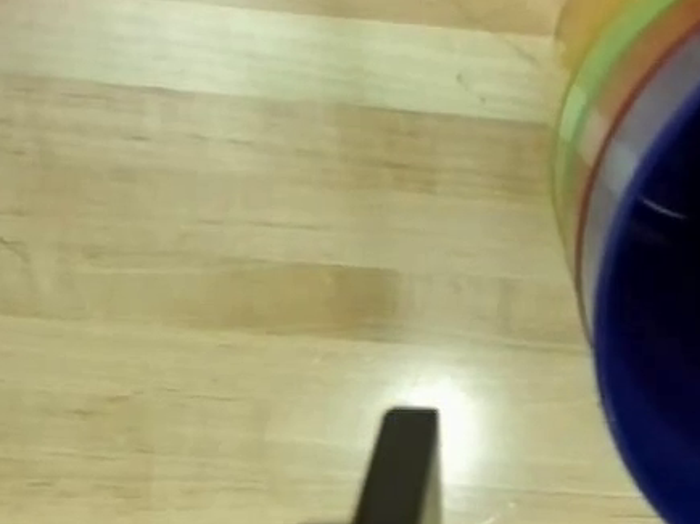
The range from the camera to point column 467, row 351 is 388mm.
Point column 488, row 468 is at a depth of 400mm.
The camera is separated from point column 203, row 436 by 407mm.
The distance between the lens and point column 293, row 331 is 393mm.
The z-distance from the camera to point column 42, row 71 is 377mm.
